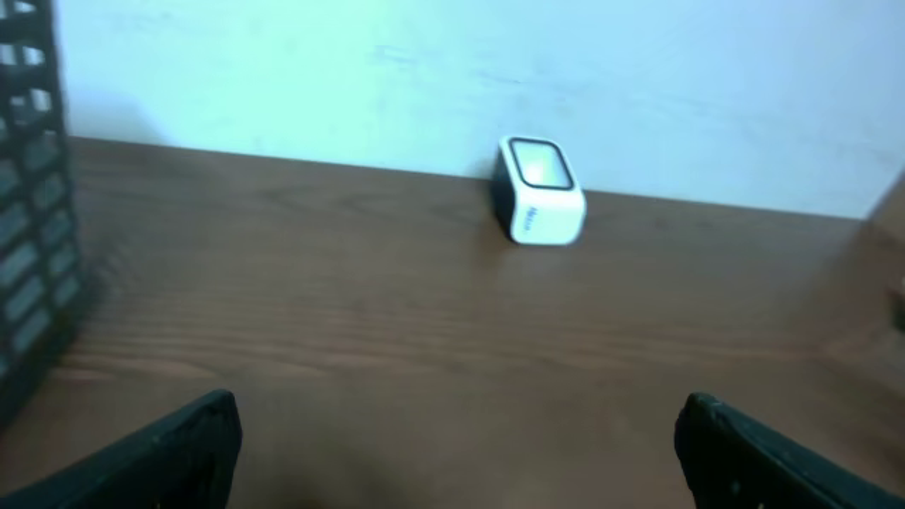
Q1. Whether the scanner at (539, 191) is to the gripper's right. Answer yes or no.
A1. Yes.

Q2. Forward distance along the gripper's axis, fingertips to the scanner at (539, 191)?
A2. Approx. 42 centimetres.

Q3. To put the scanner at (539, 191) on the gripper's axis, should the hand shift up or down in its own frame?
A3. Down.

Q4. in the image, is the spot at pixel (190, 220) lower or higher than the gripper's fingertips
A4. Higher.

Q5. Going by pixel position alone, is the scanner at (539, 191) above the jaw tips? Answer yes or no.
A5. Yes.

